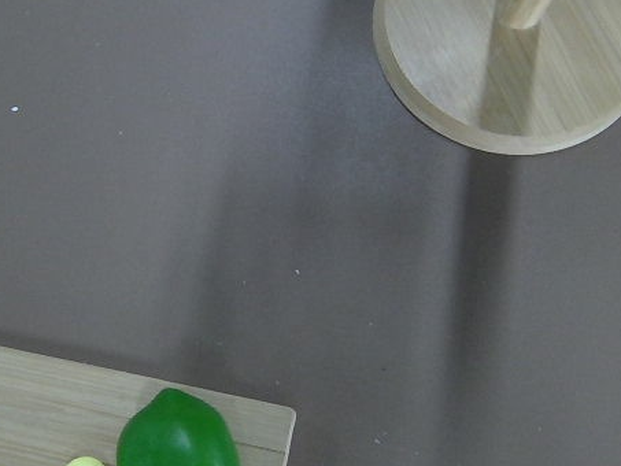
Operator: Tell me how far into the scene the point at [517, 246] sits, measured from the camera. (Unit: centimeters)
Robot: 33.1 centimeters
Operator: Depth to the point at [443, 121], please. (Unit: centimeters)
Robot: 34.2 centimeters
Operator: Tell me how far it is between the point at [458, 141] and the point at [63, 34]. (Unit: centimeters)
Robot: 22.9 centimeters
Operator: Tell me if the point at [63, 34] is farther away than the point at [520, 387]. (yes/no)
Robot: Yes
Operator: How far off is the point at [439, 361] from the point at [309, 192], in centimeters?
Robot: 10.9 centimeters
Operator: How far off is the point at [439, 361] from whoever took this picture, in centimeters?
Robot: 31.4 centimeters
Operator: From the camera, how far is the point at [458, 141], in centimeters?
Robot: 34.5 centimeters
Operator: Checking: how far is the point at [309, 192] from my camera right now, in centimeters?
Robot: 33.7 centimeters
